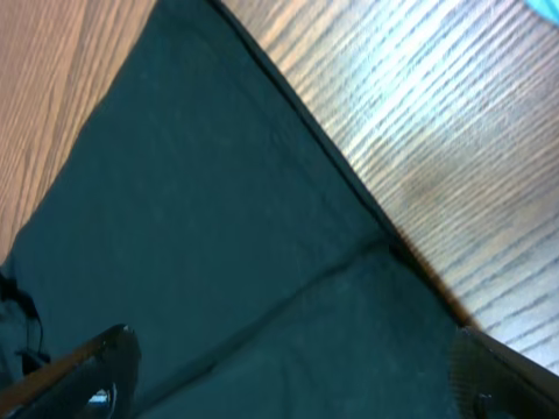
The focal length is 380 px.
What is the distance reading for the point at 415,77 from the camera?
17.9cm

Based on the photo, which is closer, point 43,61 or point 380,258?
point 380,258

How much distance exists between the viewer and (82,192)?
0.33 meters

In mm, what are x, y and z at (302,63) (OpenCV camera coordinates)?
(13, -79, 204)

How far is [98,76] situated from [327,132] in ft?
0.60

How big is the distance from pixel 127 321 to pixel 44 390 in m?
0.31

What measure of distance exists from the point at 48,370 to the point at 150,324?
279 mm

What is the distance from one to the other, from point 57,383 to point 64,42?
0.30 m

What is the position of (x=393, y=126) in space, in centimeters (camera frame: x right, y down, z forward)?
(5.8, -4.2, 19.0)

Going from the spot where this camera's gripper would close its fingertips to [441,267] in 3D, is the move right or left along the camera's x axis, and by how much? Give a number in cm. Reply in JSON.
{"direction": "right", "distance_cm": 8.3}

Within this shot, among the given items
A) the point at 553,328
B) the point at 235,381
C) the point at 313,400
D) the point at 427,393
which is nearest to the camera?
the point at 553,328

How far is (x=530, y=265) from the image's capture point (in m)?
0.18

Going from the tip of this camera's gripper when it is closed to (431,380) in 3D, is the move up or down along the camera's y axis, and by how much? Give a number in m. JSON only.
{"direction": "down", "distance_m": 0.065}

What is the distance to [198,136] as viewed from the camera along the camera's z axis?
0.823 feet

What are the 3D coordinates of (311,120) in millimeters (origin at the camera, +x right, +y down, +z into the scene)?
(18, -50, 210)

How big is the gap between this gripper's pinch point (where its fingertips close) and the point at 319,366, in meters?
0.18

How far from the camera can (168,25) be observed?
23.9cm

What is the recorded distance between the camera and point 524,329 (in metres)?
0.19

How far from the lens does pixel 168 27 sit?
0.784 feet

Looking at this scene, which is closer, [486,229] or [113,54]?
[486,229]

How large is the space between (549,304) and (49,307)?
44.0cm

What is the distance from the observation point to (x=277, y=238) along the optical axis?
0.795 feet

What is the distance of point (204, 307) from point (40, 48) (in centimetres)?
24.3

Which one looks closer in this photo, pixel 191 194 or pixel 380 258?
pixel 380 258

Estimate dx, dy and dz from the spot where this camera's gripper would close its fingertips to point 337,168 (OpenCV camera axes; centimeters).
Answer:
(2.9, -5.8, 11.6)

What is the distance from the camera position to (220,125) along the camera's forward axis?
0.24 meters

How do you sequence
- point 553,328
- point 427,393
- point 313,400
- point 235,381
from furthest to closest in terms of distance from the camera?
point 235,381 > point 313,400 > point 427,393 > point 553,328
